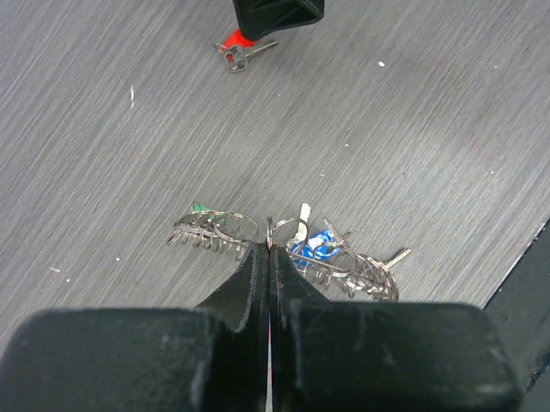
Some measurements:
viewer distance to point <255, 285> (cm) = 9.4
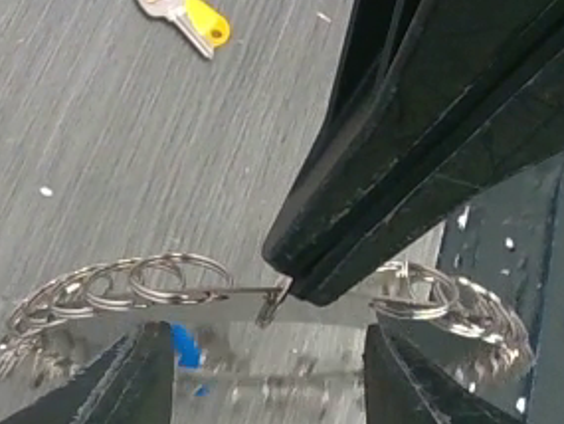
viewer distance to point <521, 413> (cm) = 37.6
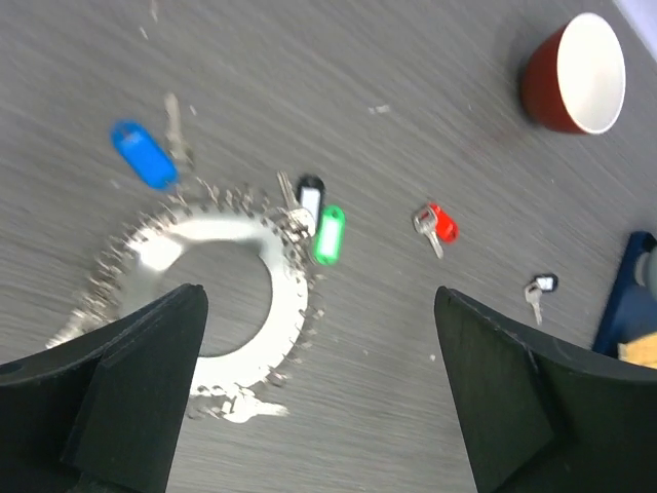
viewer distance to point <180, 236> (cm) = 27.7
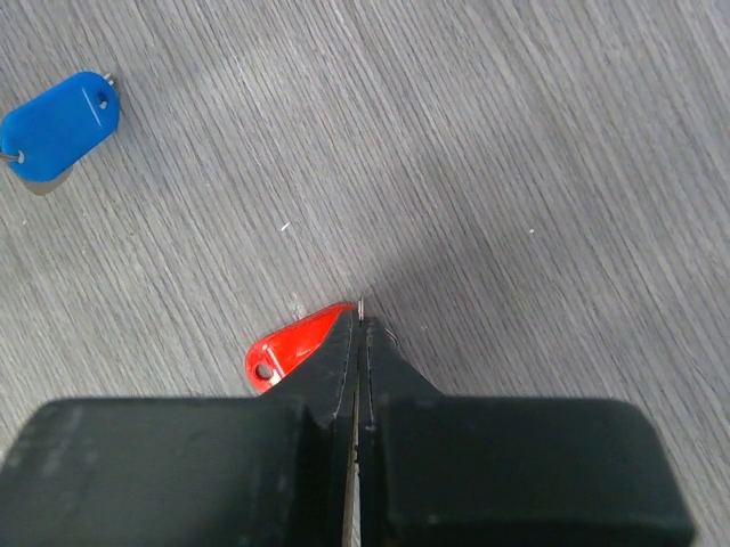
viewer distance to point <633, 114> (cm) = 14.5
